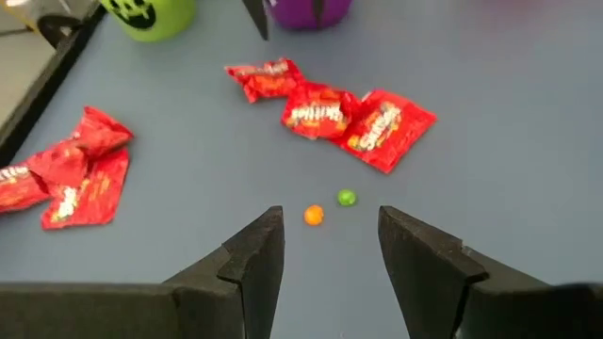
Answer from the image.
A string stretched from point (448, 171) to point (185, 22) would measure 41.8 cm.
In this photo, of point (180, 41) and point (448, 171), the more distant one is point (180, 41).
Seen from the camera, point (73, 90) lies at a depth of 40.3 cm.
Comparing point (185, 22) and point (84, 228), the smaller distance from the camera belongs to point (84, 228).
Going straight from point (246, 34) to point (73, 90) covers 24.4 cm.
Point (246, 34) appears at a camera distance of 42.1 cm.
